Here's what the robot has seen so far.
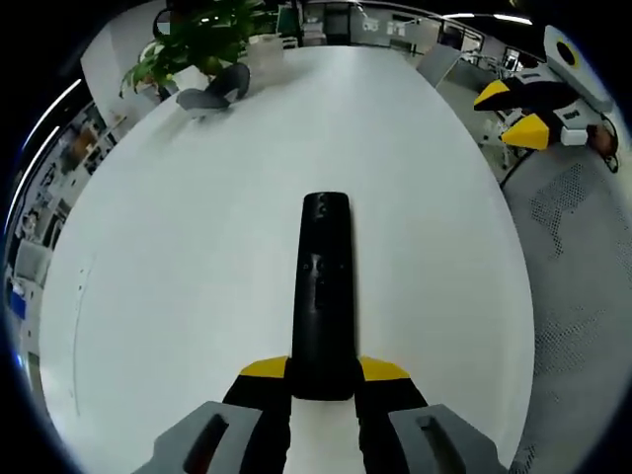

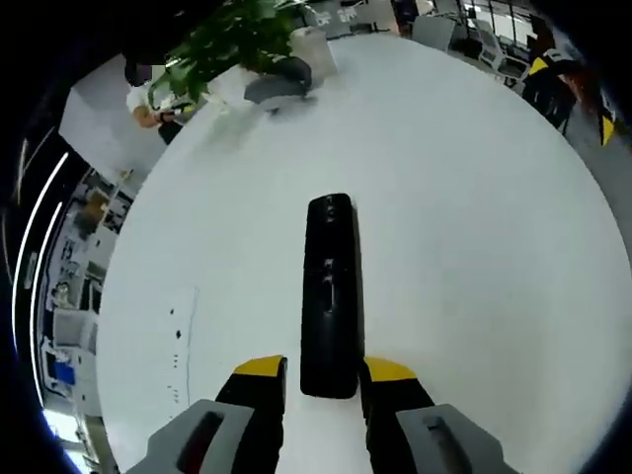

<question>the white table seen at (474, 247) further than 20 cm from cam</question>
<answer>No</answer>
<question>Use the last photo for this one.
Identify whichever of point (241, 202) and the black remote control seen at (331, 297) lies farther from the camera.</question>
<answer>point (241, 202)</answer>
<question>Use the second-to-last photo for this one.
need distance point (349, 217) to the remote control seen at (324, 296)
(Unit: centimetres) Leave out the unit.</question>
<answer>6.4</answer>
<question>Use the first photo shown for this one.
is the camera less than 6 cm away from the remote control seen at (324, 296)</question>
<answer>No</answer>
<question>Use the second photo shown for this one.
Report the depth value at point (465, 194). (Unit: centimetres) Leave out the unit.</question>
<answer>14.7</answer>
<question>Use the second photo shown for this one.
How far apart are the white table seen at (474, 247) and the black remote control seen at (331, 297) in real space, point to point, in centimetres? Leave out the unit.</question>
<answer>11.3</answer>
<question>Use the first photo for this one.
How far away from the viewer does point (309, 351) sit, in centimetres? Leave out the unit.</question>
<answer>10.9</answer>
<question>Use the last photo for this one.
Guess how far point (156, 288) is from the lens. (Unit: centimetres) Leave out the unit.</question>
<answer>23.0</answer>
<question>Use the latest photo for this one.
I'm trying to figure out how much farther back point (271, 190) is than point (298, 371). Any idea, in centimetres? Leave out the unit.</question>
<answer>8.6</answer>
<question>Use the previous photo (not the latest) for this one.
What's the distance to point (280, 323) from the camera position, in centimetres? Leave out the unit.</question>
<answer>13.6</answer>
